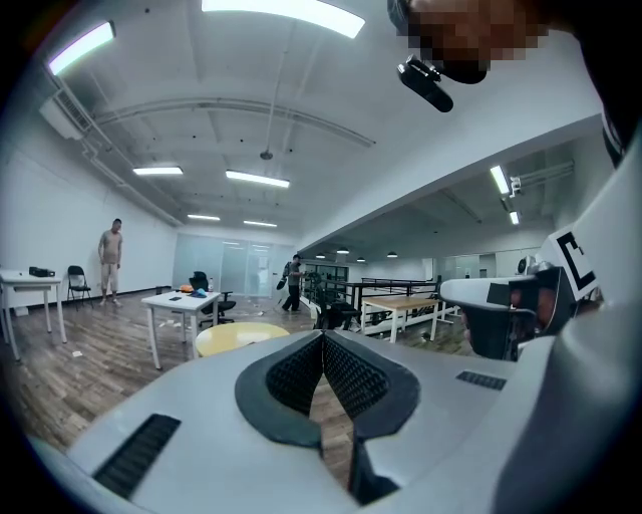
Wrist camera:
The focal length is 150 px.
When you look at this picture and think about how far things are from the camera, which would you say is nearer, the yellow table seen at [236, 337] or the spot at pixel [199, 319]?
Answer:
yellow table seen at [236, 337]
Find the distance between the spot at pixel [346, 139] and the yellow table seen at [236, 337]. (Unit: metres)
Answer:
3.04
How far away from the viewer does the spot at pixel [439, 138] sit? (Unit: metres)
Answer:
1.17
Depth-wise, which is further back, the spot at pixel [255, 328] or the spot at pixel [259, 152]?
Answer:
spot at pixel [259, 152]
Estimate the camera's range to the spot at pixel [321, 224]. (Unit: metres)
Answer:
4.40
what depth is the spot at pixel [346, 139] at
(Unit: metres)
Answer:
2.20
Find the distance between the spot at pixel [185, 267] and the spot at pixel [255, 328]. (Unit: metres)
Answer:
6.46
